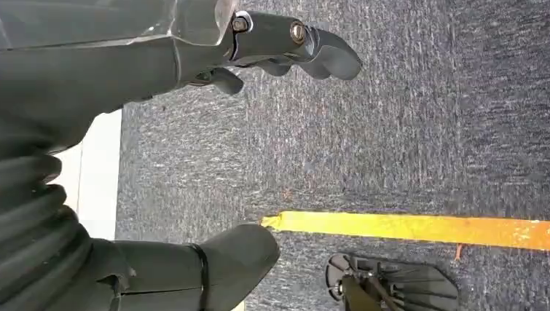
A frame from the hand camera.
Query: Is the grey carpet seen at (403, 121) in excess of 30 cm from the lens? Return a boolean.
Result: true
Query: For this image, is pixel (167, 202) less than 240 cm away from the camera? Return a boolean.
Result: true
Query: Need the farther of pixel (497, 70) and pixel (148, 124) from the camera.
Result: pixel (148, 124)
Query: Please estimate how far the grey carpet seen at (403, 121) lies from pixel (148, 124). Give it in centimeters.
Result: 85.2 cm
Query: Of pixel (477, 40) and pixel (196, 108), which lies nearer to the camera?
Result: pixel (477, 40)
